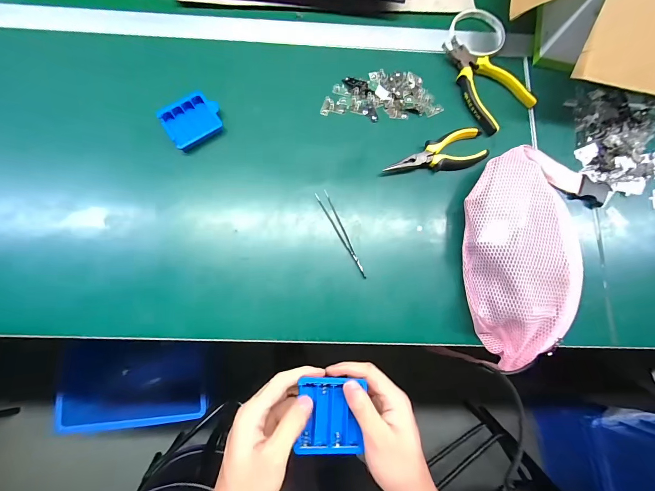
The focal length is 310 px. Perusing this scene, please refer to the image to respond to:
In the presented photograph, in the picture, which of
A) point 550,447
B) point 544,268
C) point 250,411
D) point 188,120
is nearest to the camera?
point 250,411

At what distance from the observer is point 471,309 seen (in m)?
0.397

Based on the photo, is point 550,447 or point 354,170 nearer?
point 354,170

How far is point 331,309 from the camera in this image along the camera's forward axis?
1.361 feet

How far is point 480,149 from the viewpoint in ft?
1.478

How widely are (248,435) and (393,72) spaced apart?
0.500 m

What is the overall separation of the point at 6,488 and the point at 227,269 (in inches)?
69.58

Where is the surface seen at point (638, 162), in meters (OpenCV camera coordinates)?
(0.454, -0.121, 0.454)

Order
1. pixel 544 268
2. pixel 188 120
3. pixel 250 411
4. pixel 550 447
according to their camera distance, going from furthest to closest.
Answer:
1. pixel 550 447
2. pixel 188 120
3. pixel 544 268
4. pixel 250 411

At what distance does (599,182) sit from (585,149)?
53 millimetres

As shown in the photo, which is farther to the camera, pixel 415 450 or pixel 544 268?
pixel 544 268

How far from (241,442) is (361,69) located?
49.7 cm

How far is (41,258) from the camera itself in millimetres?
401

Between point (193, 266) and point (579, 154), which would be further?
point (579, 154)

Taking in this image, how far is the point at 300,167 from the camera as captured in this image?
449 millimetres

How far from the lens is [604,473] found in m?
0.830

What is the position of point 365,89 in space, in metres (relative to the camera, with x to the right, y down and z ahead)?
(0.056, -0.230, 0.461)

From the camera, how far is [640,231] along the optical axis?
45.2 cm

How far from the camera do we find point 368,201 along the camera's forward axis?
439mm

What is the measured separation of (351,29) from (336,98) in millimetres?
111

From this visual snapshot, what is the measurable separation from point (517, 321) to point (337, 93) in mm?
393

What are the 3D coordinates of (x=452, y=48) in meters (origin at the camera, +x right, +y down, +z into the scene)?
(0.188, -0.296, 0.468)

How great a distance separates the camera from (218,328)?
39.0 cm
